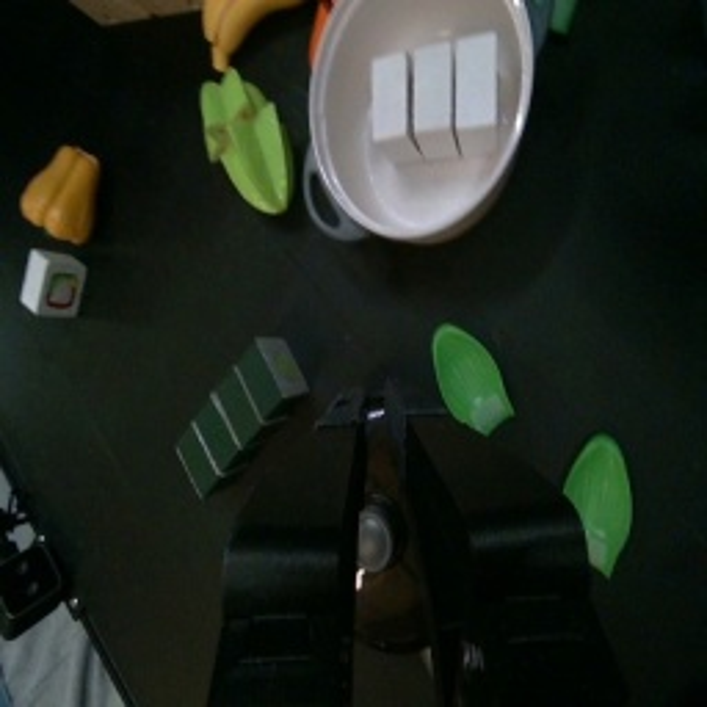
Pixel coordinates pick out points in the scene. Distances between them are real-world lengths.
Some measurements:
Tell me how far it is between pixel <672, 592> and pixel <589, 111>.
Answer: 21.4cm
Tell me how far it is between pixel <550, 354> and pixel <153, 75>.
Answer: 36.6cm
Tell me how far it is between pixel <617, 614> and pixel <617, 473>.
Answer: 6.5cm
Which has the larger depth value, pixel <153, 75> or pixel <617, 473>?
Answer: pixel <153, 75>
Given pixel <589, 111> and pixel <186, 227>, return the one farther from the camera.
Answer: pixel <186, 227>
